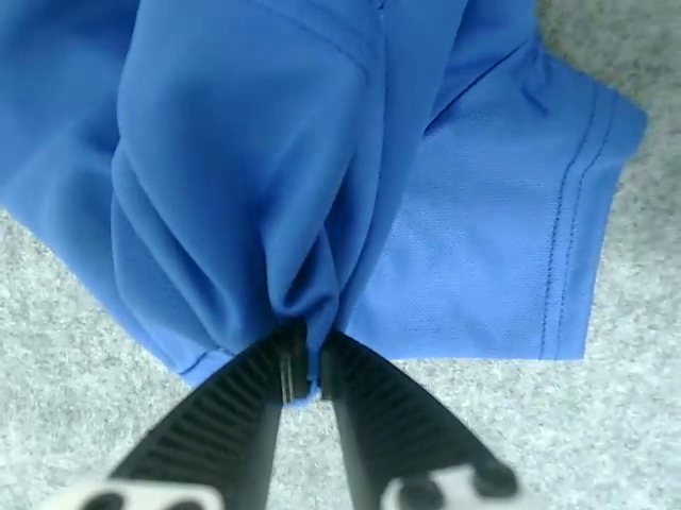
1. Which is at less depth: the blue shirt located at x=265, y=159 or the sleeve located at x=510, y=244?
blue shirt
2. what is the distance from camera to the spot at x=503, y=383 minus the distance to the spot at x=310, y=158
In m, please. Number only.
0.086
3. Tell me the distance from the camera to the spot at x=531, y=322. In m, please. Number only.
0.197
4. Estimate how far the spot at x=611, y=262 lies from the sleeve located at x=510, y=244 in the physical scene. In m, please. Number only.
0.040
5. ok so the spot at x=486, y=345 and the spot at x=598, y=40, which one is further away from the camera in this shot
spot at x=486, y=345
6. Camera distance of the spot at x=611, y=262, in m? Number only.
0.187
